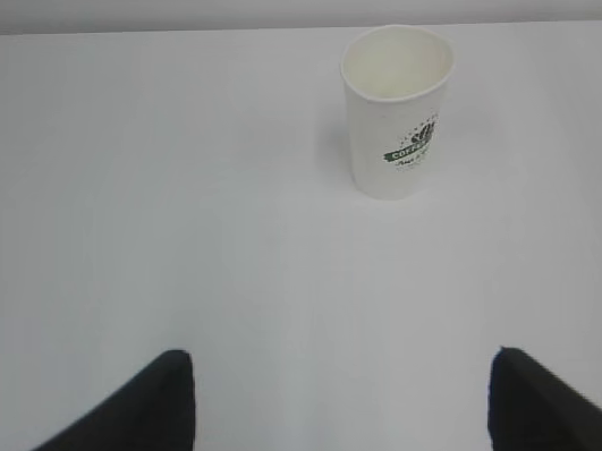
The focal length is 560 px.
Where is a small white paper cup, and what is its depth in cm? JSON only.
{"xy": [397, 110], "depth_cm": 37.9}
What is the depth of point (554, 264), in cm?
42.6
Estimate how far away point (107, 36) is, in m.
0.625
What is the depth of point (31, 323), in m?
0.400
